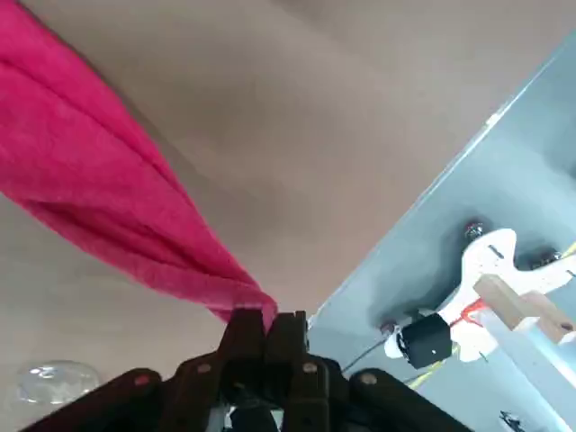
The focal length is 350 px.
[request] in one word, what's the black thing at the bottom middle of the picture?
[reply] gripper
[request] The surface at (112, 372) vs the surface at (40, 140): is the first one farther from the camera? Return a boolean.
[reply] true
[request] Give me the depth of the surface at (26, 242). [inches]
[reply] approximately 9.1 inches
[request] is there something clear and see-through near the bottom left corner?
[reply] yes, there is
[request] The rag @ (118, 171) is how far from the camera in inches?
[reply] approximately 8.1 inches
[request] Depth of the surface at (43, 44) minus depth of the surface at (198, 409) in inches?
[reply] approximately 3.4 inches
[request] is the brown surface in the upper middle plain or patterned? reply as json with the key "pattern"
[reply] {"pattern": "plain"}
